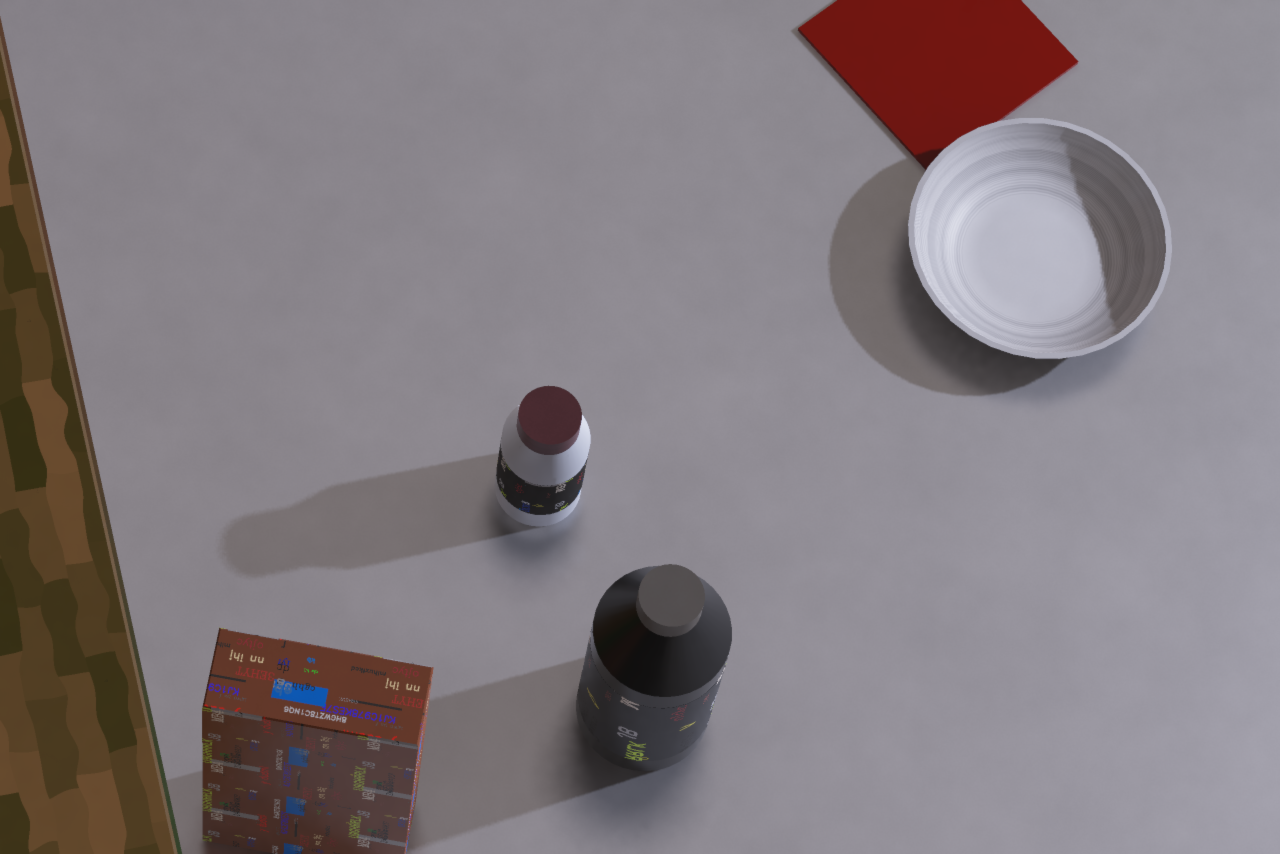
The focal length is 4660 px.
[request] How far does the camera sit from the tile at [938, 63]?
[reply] 7.8 feet.
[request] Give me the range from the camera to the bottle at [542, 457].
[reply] 7.2 feet.
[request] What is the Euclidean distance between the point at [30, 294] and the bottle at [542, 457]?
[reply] 3.0 feet.
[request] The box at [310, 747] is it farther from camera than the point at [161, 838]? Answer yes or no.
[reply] No.
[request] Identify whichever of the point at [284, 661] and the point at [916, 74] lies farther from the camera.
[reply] The point at [916, 74].
